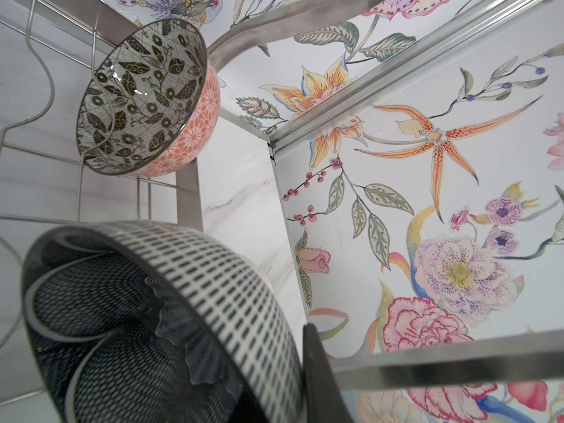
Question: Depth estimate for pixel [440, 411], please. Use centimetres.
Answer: 36.8

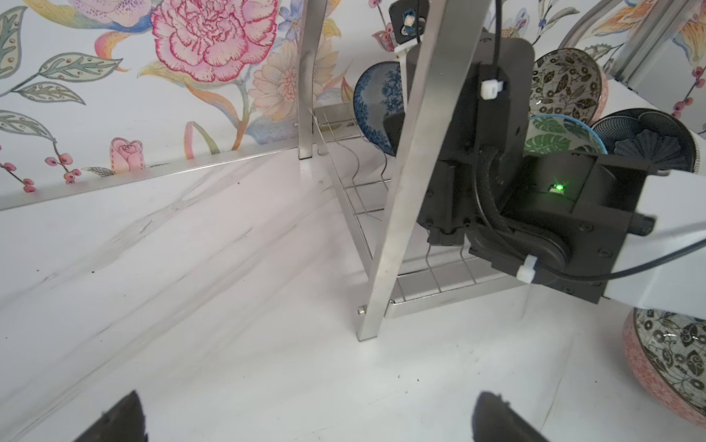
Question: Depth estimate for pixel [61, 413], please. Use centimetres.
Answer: 27.1

